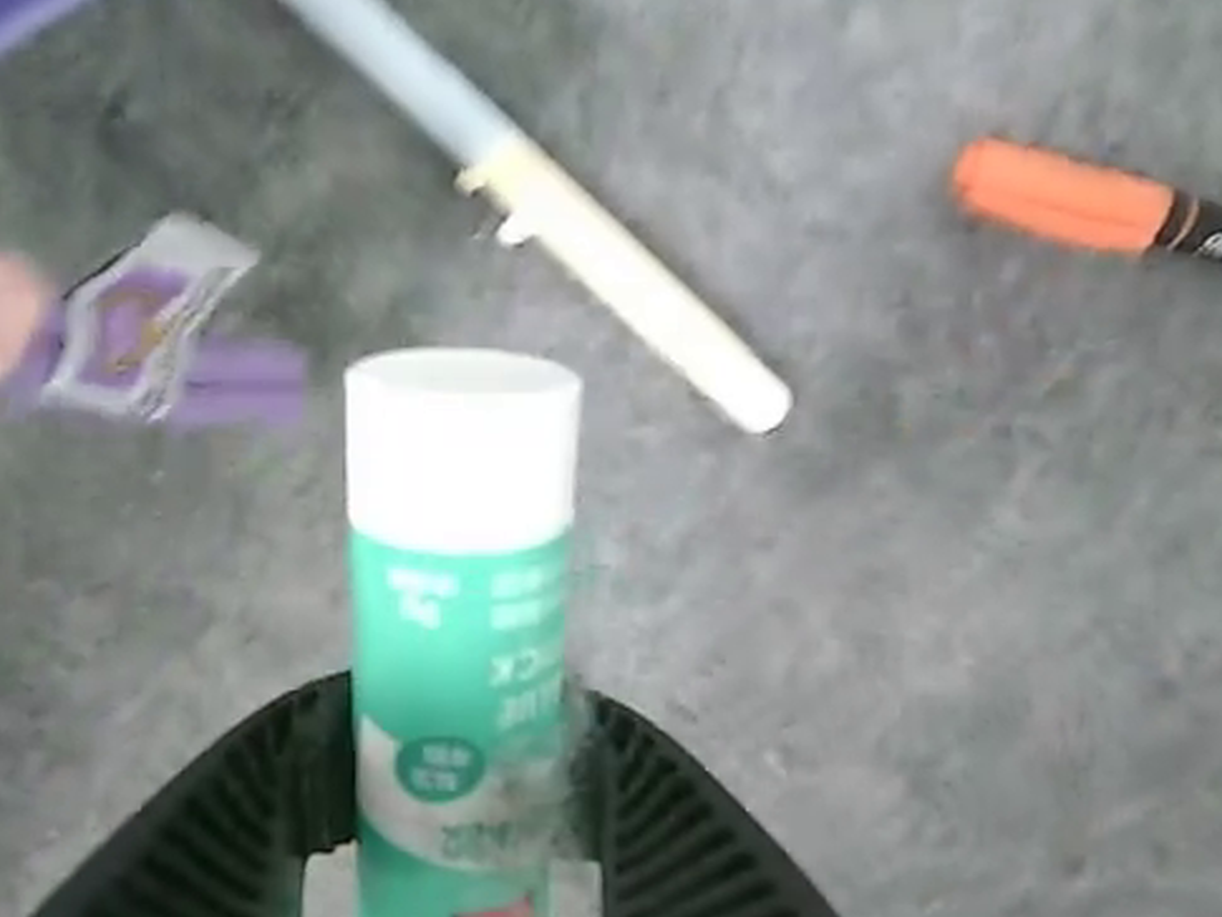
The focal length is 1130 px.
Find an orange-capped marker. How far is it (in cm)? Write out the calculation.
Pixel: (1107, 205)
Opposite edges: (1122, 253), (1143, 178)
Span in pixels = √((1143 − 1122)² + (253 − 178)²) = 78 px
Real span ≈ 1.5 cm
Distance from the camera = focal length × real span / span in pixels = 1130 × 1.5 / 78 = 21.7 cm
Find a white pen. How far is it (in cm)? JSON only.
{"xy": [505, 172], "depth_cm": 22.7}
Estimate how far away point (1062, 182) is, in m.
0.227
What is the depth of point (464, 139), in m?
0.226
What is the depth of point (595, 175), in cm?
23.6
